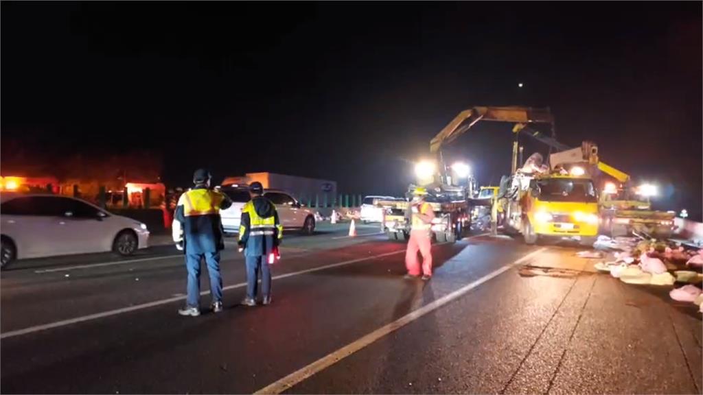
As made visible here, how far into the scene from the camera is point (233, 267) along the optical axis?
11773mm

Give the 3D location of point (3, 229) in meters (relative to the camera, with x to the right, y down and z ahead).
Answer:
(-6.76, 0.62, 10.80)

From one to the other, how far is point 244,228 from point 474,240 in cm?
1368

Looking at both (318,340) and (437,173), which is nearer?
(318,340)

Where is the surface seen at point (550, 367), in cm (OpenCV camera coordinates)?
(189, 161, 527)

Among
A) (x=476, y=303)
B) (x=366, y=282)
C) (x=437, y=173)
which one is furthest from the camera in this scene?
(x=437, y=173)

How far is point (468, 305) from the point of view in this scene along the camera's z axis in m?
8.08

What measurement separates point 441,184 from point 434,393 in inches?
626

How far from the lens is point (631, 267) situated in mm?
10938

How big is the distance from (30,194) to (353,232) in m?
12.2

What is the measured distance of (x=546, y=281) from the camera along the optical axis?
10430 millimetres

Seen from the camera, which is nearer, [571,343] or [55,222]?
[571,343]

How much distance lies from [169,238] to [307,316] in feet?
42.1

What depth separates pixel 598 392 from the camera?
15.3ft

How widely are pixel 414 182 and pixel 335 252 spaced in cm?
665

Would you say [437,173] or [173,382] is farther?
[437,173]

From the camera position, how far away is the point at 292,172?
6038 cm

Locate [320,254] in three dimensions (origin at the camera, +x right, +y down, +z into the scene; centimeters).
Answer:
(-80, 149, 1447)

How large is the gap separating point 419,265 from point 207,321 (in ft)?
19.6

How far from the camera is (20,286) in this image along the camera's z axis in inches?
361

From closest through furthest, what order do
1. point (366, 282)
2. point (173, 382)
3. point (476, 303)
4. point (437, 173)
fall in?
point (173, 382) < point (476, 303) < point (366, 282) < point (437, 173)

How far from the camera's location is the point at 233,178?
111 feet

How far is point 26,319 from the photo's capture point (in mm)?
6883
